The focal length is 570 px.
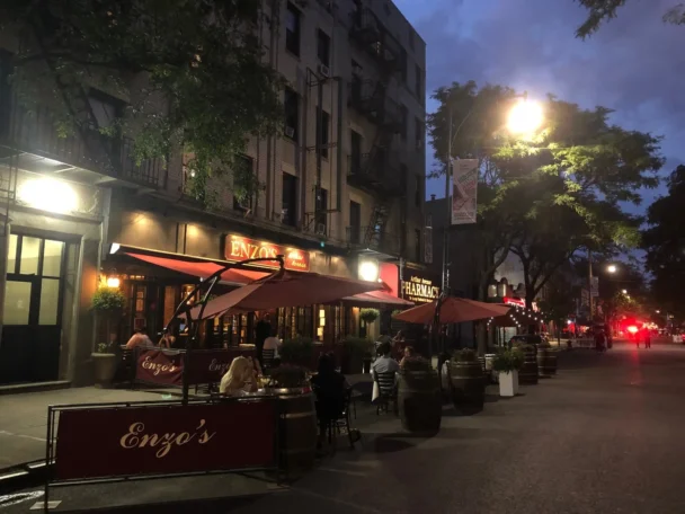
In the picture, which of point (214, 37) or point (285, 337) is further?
point (285, 337)

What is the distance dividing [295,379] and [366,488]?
1.52 meters

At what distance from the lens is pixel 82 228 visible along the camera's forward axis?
529 inches

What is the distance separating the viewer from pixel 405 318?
15.6m

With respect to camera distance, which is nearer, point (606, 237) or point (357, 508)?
point (357, 508)

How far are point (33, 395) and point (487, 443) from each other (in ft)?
30.3

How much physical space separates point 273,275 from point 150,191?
739 centimetres

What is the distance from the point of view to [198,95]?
8570 millimetres

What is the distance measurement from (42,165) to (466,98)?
69.2 feet

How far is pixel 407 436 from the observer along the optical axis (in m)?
9.19

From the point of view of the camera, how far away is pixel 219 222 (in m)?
17.7

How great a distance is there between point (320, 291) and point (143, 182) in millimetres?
7106

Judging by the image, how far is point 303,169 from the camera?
21.7m

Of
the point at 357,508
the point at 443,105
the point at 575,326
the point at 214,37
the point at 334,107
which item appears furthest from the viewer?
the point at 575,326

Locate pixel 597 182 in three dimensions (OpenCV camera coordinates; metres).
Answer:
(12.16, -3.57, 27.06)

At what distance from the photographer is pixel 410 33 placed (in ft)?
105

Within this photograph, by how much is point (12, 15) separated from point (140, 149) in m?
2.96

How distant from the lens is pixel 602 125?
27203 millimetres

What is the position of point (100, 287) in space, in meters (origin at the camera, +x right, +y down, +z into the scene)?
(-5.73, 0.73, 13.46)

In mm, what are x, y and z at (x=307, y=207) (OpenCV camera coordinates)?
(-1369, -1891, 21922)

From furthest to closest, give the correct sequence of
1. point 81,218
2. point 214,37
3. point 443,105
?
1. point 443,105
2. point 81,218
3. point 214,37

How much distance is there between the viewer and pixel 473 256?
1567 inches
